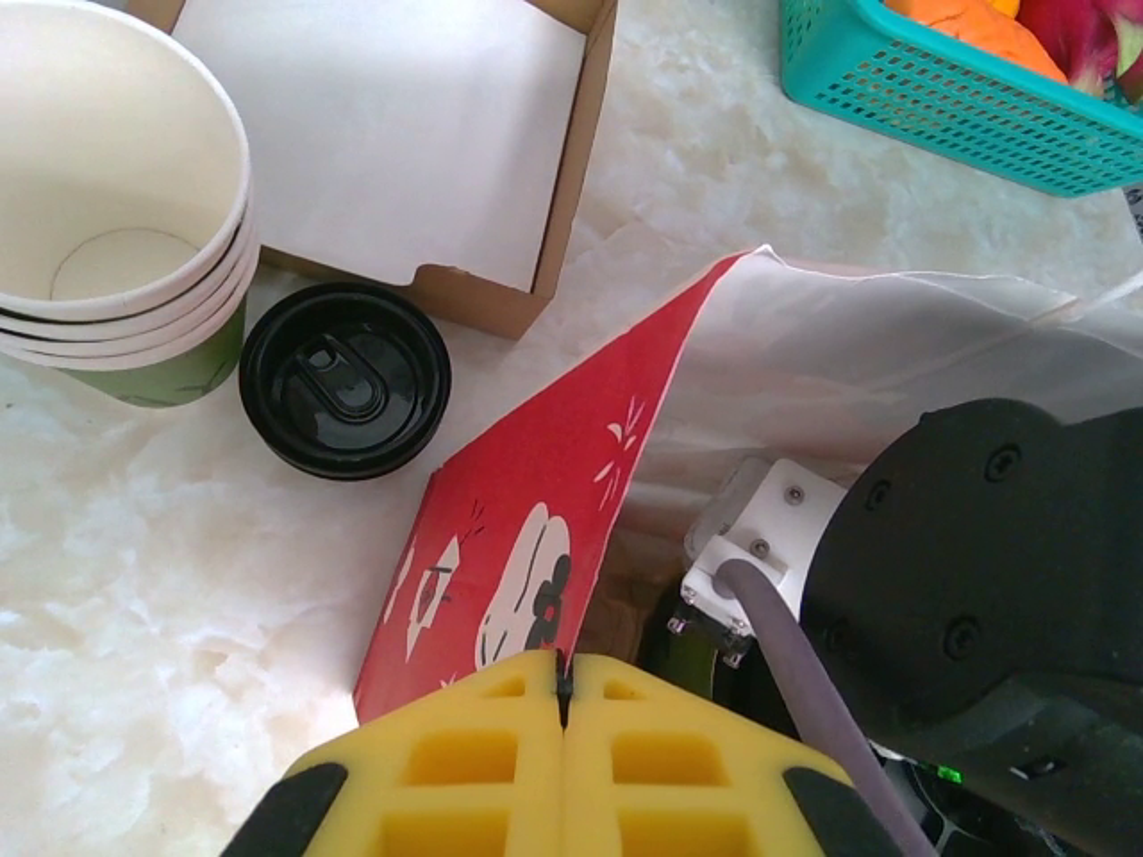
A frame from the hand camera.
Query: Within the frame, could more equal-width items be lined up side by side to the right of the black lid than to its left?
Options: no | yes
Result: yes
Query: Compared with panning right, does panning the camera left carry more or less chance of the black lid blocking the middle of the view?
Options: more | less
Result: more
